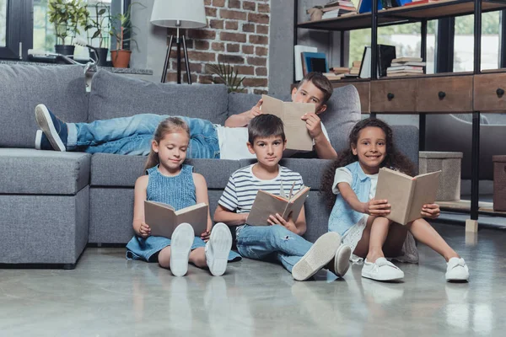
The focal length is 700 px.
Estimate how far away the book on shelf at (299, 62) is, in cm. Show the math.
Endpoints: (298, 44), (298, 81)
Actual span ≈ 28.0 cm
Span in pixels = 81 − 44 = 37 px
Distance from the camera = focal length × actual span / span in pixels = 700 × 28.0 / 37 = 529.7 cm
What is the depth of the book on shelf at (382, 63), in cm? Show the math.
Endpoints: (361, 57), (395, 57)
Actual span ≈ 23.1 cm
Span in pixels = 395 − 361 = 34 px
Distance from the camera = focal length × actual span / span in pixels = 700 × 23.1 / 34 = 475.6 cm
